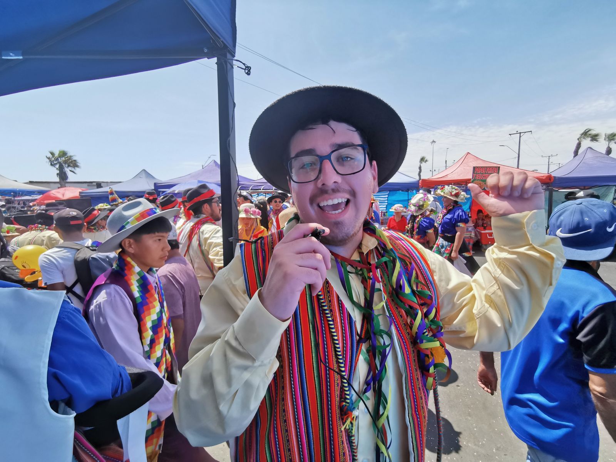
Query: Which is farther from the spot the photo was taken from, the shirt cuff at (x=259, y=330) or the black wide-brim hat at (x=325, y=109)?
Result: the black wide-brim hat
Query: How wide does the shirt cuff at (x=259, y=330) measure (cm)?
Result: 7.8 centimetres
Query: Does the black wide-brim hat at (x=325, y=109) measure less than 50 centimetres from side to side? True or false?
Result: true
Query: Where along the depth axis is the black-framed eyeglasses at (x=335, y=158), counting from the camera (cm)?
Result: 65.0 centimetres
